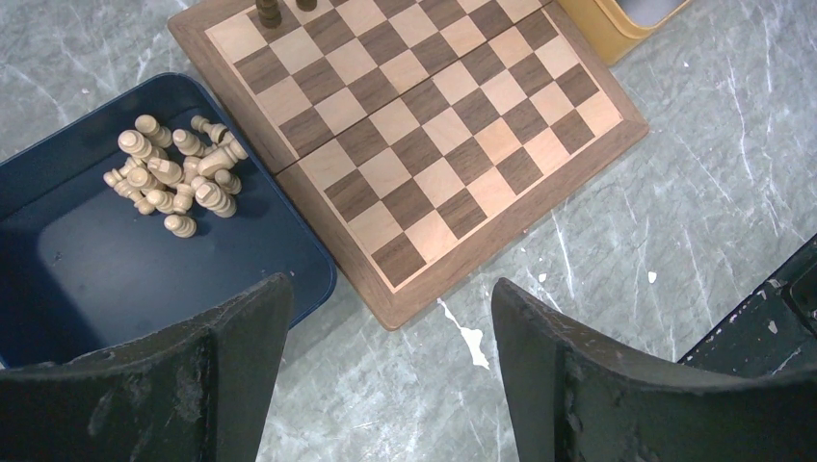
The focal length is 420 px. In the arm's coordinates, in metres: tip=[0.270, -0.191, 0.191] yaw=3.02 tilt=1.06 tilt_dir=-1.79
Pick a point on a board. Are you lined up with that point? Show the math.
Board: pixel (443, 110)
Spot straight below the gripper: (363, 293)
Offset right in the picture ≈ 0.060 m
Offset up in the picture ≈ 0.145 m
Picture right, in the arm's axes = (cos(yaw), sin(yaw)) = (cos(3.02), sin(3.02)) = (-0.993, 0.121)
Picture up, in the arm's axes = (-sin(yaw), cos(yaw)) = (-0.121, -0.993)
Move = offset right × picture right + offset up × picture up = 0.060 × (-0.993, 0.121) + 0.145 × (-0.121, -0.993) = (-0.077, -0.137) m
New position = tip + move = (0.270, -0.191) + (-0.077, -0.137) = (0.193, -0.328) m
Distance to move = √((-0.077)² + (-0.137)²) = 0.157 m
Lined up (within 0.02 m)? 0.157 ≥ 0.02, so no
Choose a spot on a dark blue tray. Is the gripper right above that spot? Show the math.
Dark blue tray: pixel (106, 279)
Spot straight below the gripper: (363, 293)
Offset right in the picture ≈ -0.185 m
Offset up in the picture ≈ 0.008 m
Picture right, in the arm's axes = (cos(yaw), sin(yaw)) = (cos(3.02), sin(3.02)) = (-0.993, 0.121)
Picture up, in the arm's axes = (-sin(yaw), cos(yaw)) = (-0.121, -0.993)
Move = offset right × picture right + offset up × picture up = -0.185 × (-0.993, 0.121) + 0.008 × (-0.121, -0.993) = (0.183, -0.030) m
New position = tip + move = (0.270, -0.191) + (0.183, -0.030) = (0.453, -0.221) m
Distance to move = √(0.183² + (-0.030)²) = 0.185 m
Lined up (within 0.02 m)? 0.185 ≥ 0.02, so no
